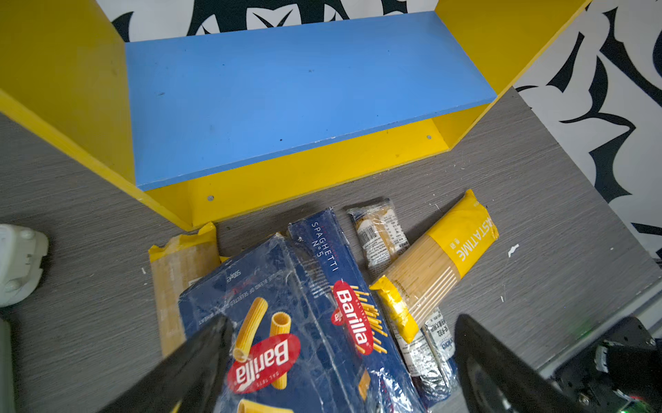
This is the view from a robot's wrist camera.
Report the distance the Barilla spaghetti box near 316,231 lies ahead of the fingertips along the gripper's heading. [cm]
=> around 20.7cm
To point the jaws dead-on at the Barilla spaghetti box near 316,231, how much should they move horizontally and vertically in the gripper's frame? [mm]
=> left: 28mm, down: 96mm
